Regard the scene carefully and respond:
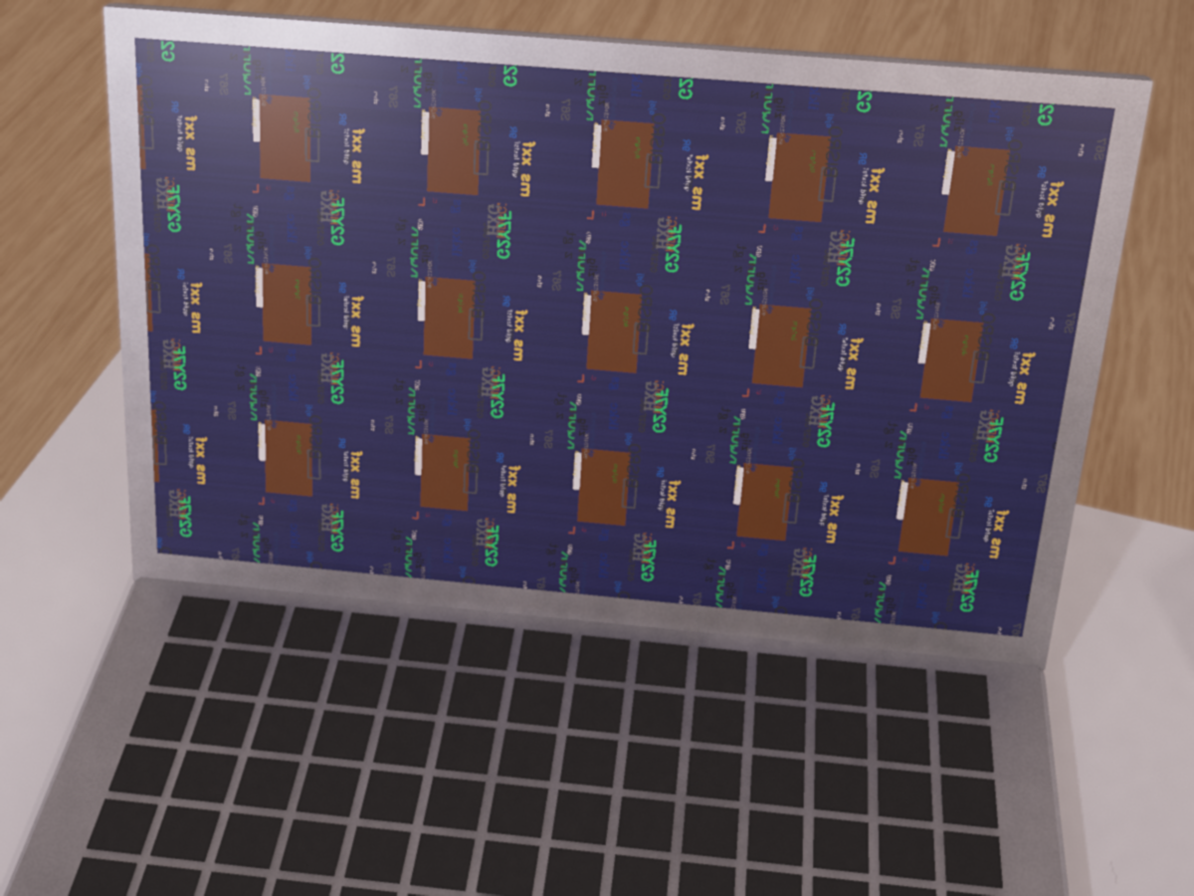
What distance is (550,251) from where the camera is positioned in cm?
44.9

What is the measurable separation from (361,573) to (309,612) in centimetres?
2.1

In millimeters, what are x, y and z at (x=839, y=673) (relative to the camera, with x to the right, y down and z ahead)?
(77, 72, 475)

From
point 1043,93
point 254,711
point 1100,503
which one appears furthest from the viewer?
point 1100,503

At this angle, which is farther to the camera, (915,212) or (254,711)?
(254,711)

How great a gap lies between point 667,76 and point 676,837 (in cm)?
22.1

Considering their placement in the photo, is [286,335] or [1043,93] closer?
[1043,93]

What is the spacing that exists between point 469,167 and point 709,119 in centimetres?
7.2

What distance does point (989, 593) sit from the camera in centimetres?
47.2

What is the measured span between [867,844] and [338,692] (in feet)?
0.55

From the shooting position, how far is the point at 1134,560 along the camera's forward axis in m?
0.53

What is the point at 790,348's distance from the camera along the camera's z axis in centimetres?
45.2

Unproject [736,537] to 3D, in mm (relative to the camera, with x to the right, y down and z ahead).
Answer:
(44, 28, 474)

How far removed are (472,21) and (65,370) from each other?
98.3cm

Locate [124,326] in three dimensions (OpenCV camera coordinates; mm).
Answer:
(-149, -38, 471)

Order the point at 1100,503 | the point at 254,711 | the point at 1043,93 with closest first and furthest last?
the point at 1043,93 → the point at 254,711 → the point at 1100,503

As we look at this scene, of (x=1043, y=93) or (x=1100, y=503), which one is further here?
(x=1100, y=503)

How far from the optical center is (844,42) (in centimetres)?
249.8

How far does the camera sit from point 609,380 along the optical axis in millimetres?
461

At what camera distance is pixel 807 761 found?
1.491 feet

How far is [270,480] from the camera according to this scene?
48.3 cm

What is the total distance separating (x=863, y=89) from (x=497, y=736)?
0.22 metres

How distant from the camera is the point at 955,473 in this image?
460 millimetres
